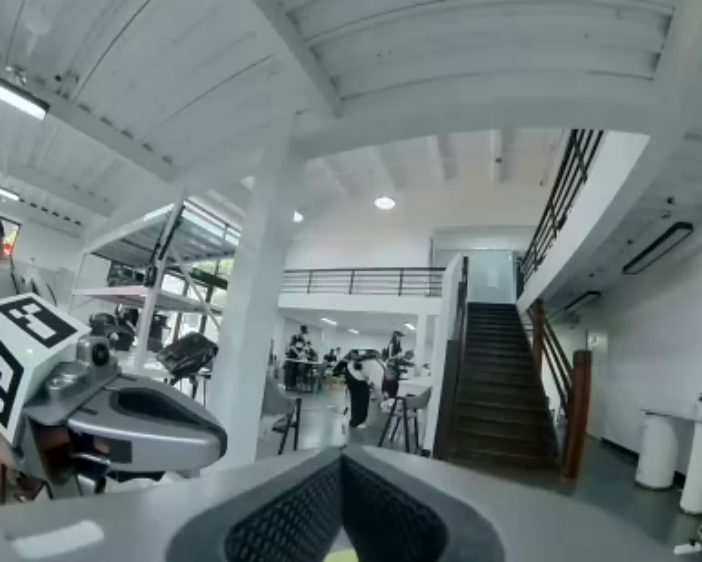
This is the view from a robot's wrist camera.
Does the spot at pixel (277, 180) lie beyond 0.7 metres of the camera? True or false? True
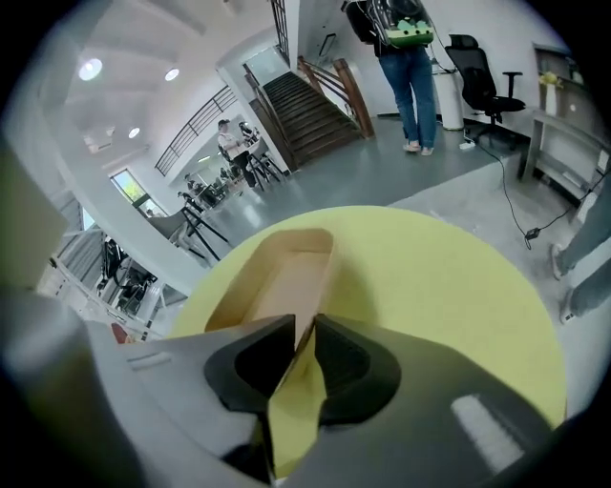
Does the spot at pixel (283, 155) lie beyond 4 metres of the camera? True or false? False
